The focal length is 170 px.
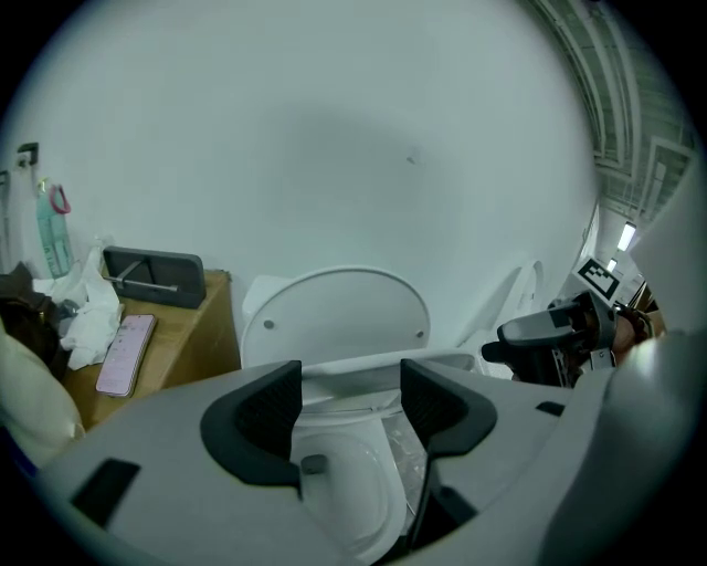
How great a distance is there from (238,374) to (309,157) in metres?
0.411

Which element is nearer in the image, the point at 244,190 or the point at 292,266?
the point at 244,190

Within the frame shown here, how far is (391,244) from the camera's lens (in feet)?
1.539

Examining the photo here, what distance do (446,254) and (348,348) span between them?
0.466 m

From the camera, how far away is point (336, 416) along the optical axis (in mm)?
372

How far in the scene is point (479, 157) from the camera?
38.5cm

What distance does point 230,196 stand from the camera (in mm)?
313

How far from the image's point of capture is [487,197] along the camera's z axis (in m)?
0.458

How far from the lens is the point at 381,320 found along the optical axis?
0.908 ft

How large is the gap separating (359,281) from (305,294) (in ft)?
0.257

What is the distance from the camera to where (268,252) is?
401mm

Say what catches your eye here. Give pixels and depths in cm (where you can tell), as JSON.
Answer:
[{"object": "bowl", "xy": [348, 486]}, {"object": "upright lid", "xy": [337, 316], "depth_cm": 25.2}]

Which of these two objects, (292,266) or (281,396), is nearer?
(281,396)

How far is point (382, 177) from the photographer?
0.373 meters

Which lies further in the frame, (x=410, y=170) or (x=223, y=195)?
(x=410, y=170)

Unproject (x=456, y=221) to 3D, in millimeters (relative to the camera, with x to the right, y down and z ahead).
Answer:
(337, -193, 478)

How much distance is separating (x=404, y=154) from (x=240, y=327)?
0.711 meters

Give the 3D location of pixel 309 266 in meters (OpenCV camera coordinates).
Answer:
(-0.117, -0.038, 0.445)
